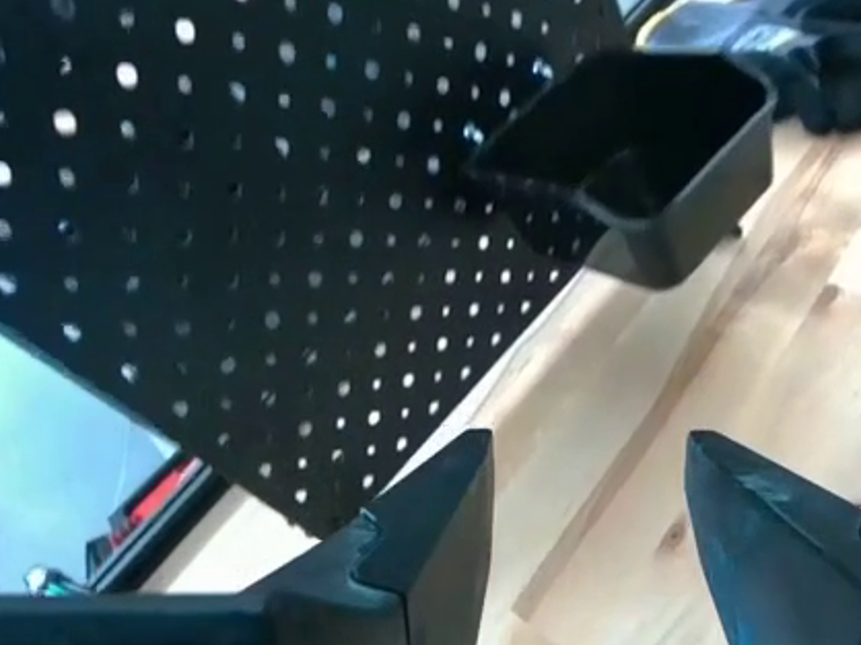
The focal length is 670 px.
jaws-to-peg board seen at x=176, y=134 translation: 13.8 cm to the left, 4.3 cm up, 15.2 cm forward
